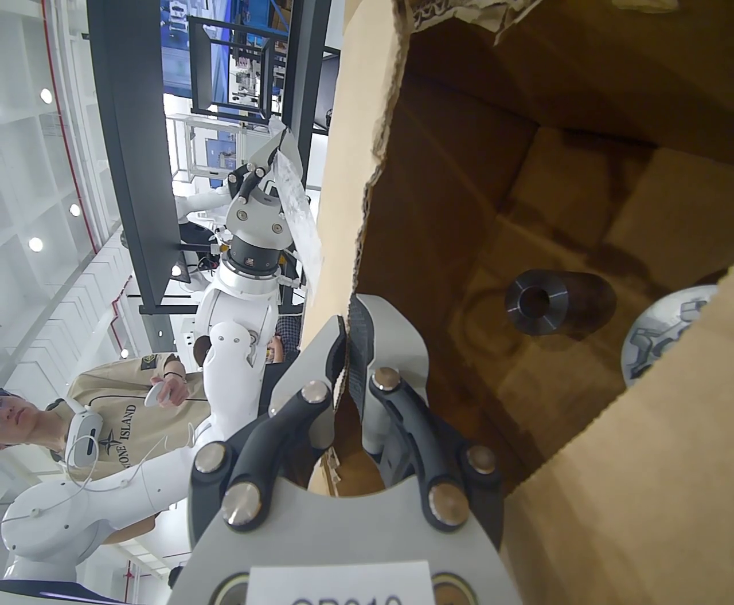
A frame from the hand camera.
1. How far is pixel [230, 250] from me, looking through this camera in inches? Leave out the unit.
13.0
2. pixel [203, 479] vs pixel [645, 304], which is further away
pixel [645, 304]
3. Calculate the distance from pixel [145, 450] to pixel [645, 291]. In inches, please. Leave out the unit.
44.0
4. Given pixel [203, 62] and pixel [645, 291], return the one closer to the camera.
pixel [645, 291]
5. Would you say pixel [145, 450] or pixel [448, 113] is farther from the camera?
pixel [145, 450]
